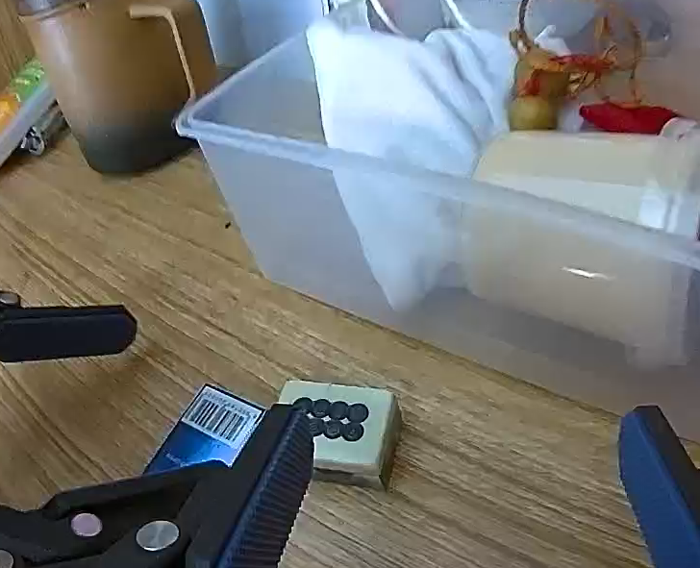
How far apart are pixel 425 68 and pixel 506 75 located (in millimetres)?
30

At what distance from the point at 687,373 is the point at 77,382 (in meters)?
0.211

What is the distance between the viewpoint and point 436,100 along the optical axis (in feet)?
0.634

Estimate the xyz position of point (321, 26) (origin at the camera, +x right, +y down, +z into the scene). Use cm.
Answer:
(-1.3, -9.3, 20.2)

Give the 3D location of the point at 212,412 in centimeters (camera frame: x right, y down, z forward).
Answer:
(-4.4, 4.0, 18.3)

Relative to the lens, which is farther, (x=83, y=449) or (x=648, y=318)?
(x=83, y=449)

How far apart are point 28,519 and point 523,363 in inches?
5.49

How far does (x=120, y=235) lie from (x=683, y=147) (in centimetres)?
24.5

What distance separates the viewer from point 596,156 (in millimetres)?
141

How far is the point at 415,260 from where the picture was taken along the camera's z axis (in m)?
0.157

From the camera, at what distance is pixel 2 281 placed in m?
0.277

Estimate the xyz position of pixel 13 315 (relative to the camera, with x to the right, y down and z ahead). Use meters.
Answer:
(-0.112, 0.011, 0.174)

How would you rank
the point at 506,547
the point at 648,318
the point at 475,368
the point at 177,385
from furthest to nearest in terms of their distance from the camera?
1. the point at 177,385
2. the point at 475,368
3. the point at 506,547
4. the point at 648,318

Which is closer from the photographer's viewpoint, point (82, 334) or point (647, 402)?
point (647, 402)

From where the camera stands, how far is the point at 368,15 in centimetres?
22.8

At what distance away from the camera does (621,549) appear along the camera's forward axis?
0.131 m

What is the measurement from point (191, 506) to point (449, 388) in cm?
10.8

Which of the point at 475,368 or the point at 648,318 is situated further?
the point at 475,368

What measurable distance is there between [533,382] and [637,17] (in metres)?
0.160

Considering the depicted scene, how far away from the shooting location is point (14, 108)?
0.350 metres

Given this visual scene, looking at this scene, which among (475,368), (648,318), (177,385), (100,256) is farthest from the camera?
(100,256)

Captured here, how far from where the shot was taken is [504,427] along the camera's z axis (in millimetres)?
166

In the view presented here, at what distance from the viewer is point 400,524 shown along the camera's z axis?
0.153m
